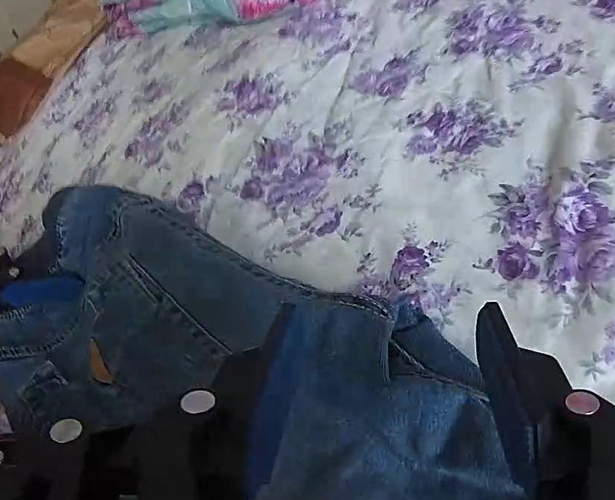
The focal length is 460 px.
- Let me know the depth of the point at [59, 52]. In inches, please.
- 25.2 in
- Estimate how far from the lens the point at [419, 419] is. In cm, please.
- 14.2 cm
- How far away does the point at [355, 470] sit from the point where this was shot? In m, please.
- 0.142 m
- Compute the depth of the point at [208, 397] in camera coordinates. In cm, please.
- 8.3 cm
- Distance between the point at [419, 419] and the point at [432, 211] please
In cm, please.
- 10.9 cm
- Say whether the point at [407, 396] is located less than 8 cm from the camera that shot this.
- no
